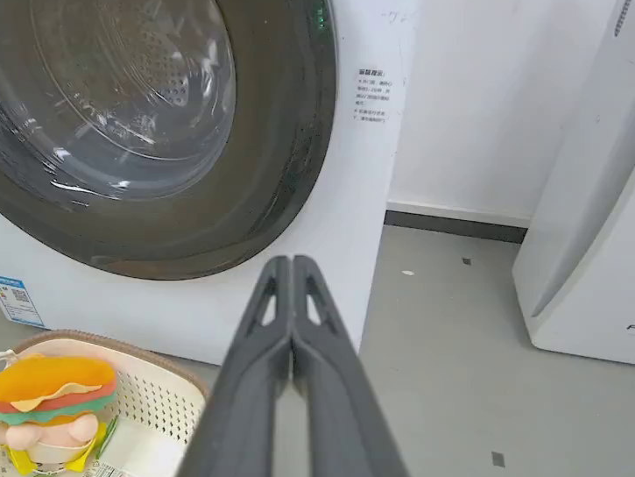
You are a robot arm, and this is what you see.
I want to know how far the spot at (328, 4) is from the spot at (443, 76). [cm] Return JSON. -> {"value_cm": 57.7}
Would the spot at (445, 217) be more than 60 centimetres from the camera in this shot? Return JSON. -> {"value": true}
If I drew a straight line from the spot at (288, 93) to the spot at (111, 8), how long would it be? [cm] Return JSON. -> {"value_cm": 22.0}
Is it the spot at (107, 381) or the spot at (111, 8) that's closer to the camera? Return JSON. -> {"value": "spot at (111, 8)"}
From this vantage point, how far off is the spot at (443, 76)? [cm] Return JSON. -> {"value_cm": 84.2}
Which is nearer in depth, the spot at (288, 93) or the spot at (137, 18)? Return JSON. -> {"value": "spot at (288, 93)"}
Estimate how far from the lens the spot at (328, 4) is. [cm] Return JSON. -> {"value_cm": 32.9}
